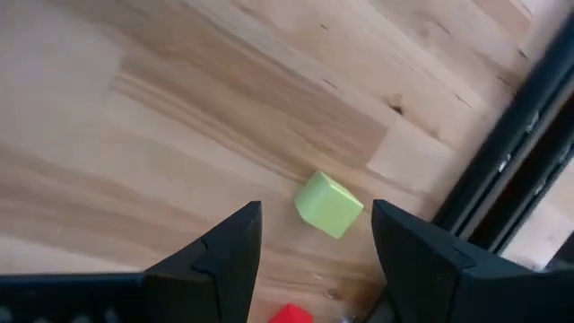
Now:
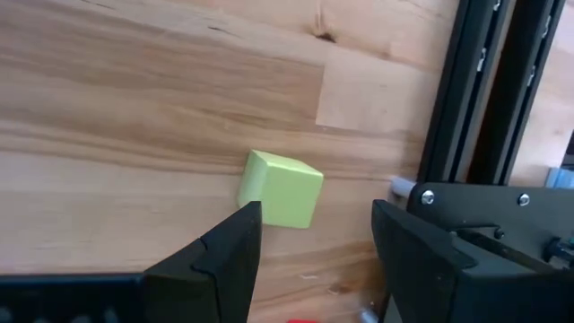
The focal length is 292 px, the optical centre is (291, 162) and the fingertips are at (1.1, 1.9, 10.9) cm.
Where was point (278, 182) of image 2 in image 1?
[332, 200]
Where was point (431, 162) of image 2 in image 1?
[441, 224]
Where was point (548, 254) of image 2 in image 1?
out of view
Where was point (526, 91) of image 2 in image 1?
[532, 197]
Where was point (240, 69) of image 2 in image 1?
[331, 112]
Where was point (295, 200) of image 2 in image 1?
[338, 216]
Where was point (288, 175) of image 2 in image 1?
[341, 198]
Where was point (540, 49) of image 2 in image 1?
[554, 170]
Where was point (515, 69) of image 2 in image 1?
[529, 178]
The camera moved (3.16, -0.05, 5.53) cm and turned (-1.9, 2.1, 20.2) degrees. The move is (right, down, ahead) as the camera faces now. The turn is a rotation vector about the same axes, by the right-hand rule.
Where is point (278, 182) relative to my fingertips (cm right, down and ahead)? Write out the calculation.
Same point in image 1: (332, 200)
Lens distortion: small
With the camera's turn undone = (332, 200) rotated by (1.9, -2.1, -20.2) degrees = (330, 176)
Parallax in x = 330 - 278 = 52 px
Pixels from centre = 330 - 291 = 39 px
Depth = (focal length × move right - pixels from centre × move ahead) / parallax = (292 × 3.16 - 39 × 5.53) / 52 = (922.72 - 215.67) / 52 = 707.05 / 52 = 13.6 cm
Right of the camera = (x - centre x) × depth / focal length = (278 - 291) × 13.6 / 292 = -0.6 cm
Down from the camera = (y - centre y) × depth / focal length = (182 - 162) × 13.6 / 292 = 0.9 cm
From the fingertips = (right, down, depth) - fingertips = (-0.6, 0.9, 13.6) - (1.1, 1.9, 10.9) = (-1.7, -1.0, 2.7) cm
Would the fingertips close on that exact spot? no
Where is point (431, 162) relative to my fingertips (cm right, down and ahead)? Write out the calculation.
Same point in image 1: (441, 224)
Lens distortion: small
With the camera's turn undone = (441, 224) rotated by (1.9, -2.1, -20.2) degrees = (438, 161)
Parallax in x = 438 - 431 = 7 px, too small to triangulate
Depth ≈ 20.3 cm
Right of the camera = (x - centre x) × depth / focal length = (431 - 291) × 20.3 / 292 = 9.7 cm
Down from the camera = (y - centre y) × depth / focal length = (162 - 162) × 20.3 / 292 = 0.0 cm
From the fingertips = (right, down, depth) - fingertips = (9.7, 0.0, 20.3) - (1.1, 1.9, 10.9) = (8.6, -1.9, 9.4) cm
Would the fingertips close on that exact spot? no
